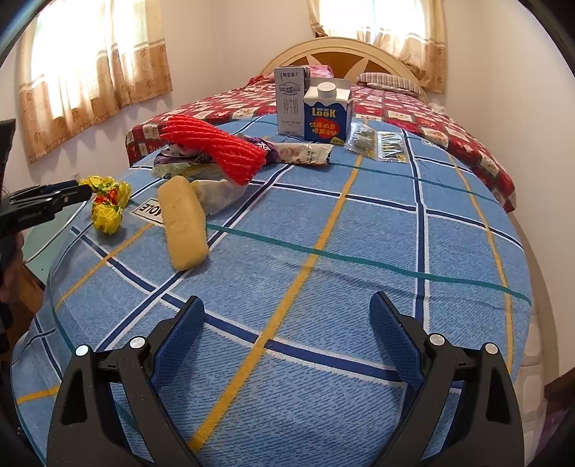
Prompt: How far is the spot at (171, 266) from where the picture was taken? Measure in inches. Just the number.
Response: 6.0

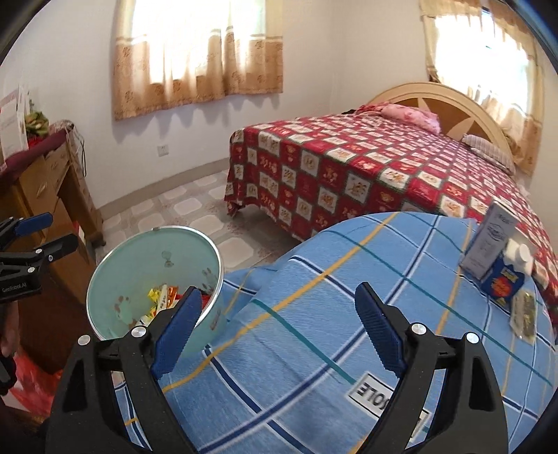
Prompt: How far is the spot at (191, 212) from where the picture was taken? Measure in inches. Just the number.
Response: 55.0

